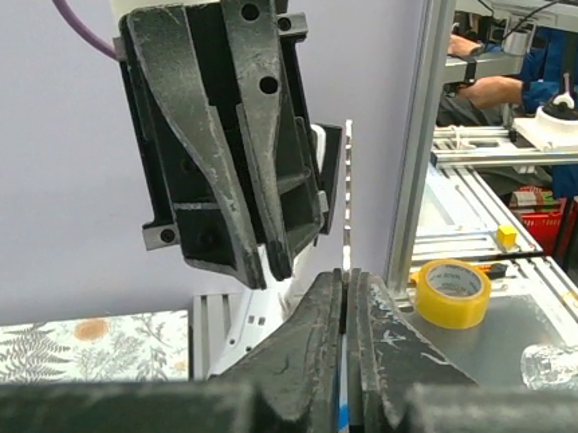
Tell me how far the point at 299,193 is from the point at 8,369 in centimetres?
63.6

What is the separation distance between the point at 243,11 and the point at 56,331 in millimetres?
667

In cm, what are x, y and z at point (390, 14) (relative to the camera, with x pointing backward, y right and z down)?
(-66.6, 12.1, -23.8)

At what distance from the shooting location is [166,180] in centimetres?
22.8

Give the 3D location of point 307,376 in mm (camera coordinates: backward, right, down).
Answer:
(-80, 3, 22)

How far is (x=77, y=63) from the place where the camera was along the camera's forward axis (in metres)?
0.660

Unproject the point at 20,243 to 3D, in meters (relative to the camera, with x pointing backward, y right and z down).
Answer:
(-0.762, -0.330, 0.033)

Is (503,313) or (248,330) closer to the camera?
(248,330)

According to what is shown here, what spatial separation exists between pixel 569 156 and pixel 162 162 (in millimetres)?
1219

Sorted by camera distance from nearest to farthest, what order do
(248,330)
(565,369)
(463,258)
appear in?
1. (248,330)
2. (565,369)
3. (463,258)

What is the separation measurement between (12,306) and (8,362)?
92 millimetres

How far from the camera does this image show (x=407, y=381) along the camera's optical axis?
0.251 ft

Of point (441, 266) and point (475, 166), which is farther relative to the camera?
point (475, 166)

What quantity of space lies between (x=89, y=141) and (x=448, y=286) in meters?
0.512

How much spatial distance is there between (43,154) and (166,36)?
0.543 m

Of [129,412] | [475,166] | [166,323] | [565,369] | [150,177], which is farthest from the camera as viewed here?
[475,166]

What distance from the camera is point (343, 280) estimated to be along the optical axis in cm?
13.4

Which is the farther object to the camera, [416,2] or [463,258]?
[463,258]

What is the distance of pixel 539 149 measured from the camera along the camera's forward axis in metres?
1.245

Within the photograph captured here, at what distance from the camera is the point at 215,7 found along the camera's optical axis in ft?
0.750

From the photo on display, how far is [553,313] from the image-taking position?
0.822m

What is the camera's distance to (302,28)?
24.8cm

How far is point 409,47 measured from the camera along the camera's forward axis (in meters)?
0.689
